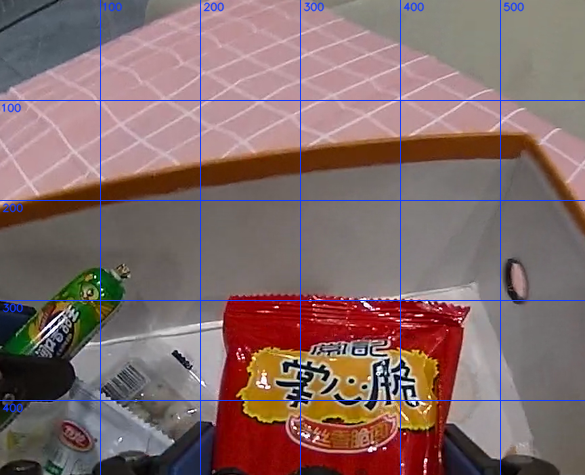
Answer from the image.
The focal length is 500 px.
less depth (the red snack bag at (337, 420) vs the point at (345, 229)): The red snack bag at (337, 420).
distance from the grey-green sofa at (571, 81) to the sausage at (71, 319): 49.1 centimeters.
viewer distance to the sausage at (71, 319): 18.1 centimeters.
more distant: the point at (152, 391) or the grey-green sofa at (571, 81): The grey-green sofa at (571, 81).
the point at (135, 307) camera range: 25.4 centimeters.
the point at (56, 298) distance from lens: 18.5 centimeters.
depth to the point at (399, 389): 12.9 centimeters.
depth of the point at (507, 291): 24.3 centimeters.
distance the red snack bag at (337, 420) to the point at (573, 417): 12.9 centimeters.
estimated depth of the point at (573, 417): 18.5 centimeters.
